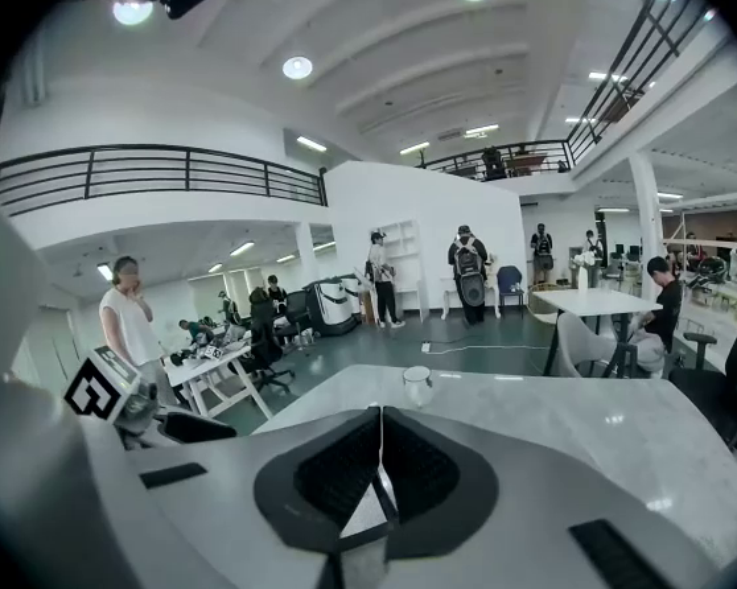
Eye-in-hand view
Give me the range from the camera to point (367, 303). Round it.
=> 4.13 m.
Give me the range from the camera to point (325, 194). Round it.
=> 4.74 m.
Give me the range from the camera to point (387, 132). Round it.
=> 6.39 m.
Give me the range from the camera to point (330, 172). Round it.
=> 4.51 m.
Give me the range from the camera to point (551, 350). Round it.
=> 1.22 m.
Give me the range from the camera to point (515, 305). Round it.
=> 3.14 m.
